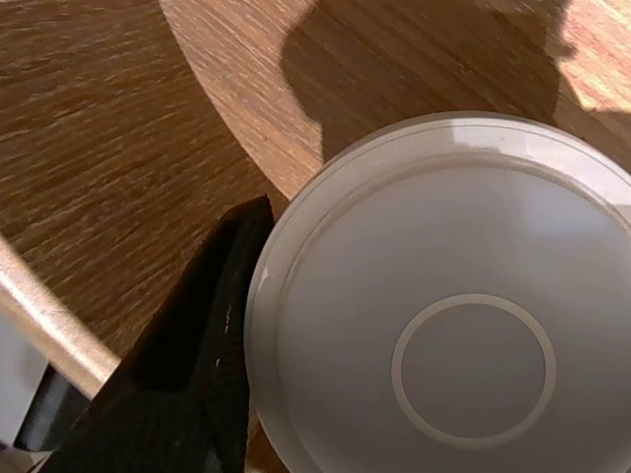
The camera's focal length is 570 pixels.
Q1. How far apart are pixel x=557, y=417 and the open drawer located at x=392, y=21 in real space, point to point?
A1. 0.148 m

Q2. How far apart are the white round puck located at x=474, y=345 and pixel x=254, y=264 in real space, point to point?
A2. 0.038 m

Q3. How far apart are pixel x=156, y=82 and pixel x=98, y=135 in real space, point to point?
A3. 0.037 m

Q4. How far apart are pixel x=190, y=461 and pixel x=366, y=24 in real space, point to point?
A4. 0.163 m

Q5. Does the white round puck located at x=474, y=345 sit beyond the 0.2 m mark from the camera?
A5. No

